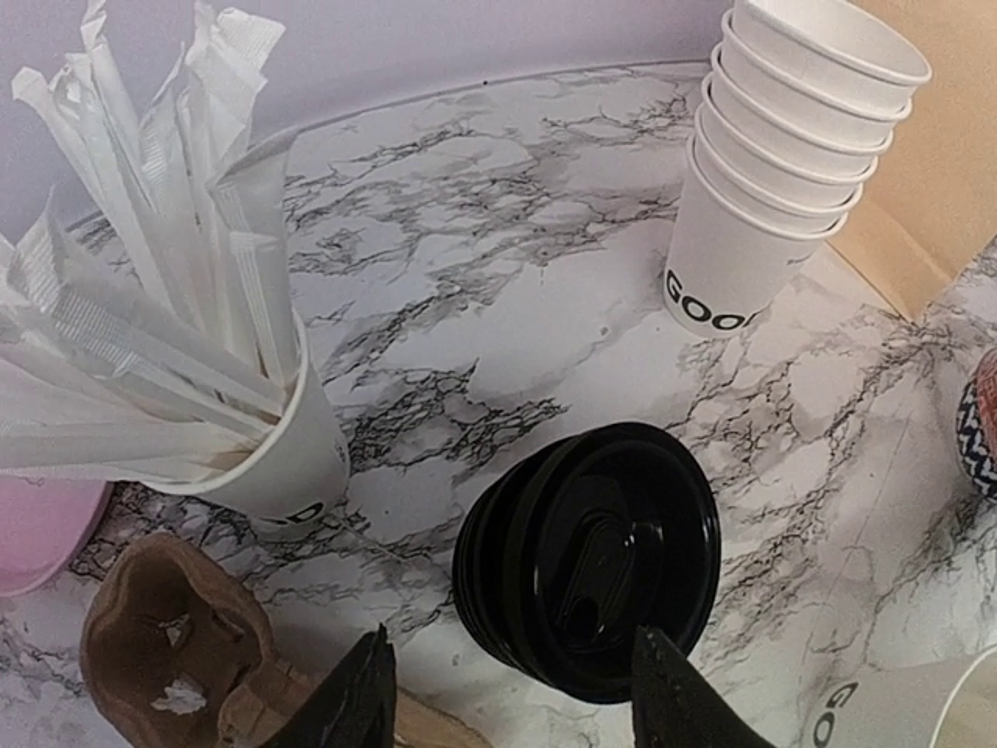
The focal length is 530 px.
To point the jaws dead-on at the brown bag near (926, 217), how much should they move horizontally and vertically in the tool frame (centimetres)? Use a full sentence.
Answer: The sideways and vertical offset from the gripper's axis to the brown bag near (926, 217) is 27.9 cm to the right and 7.9 cm up.
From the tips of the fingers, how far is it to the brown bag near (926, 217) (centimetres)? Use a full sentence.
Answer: Distance from the claw tips to the brown bag near (926, 217) is estimated at 36.7 cm.
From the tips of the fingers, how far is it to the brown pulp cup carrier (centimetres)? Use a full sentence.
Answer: Distance from the claw tips to the brown pulp cup carrier is estimated at 23.0 cm.
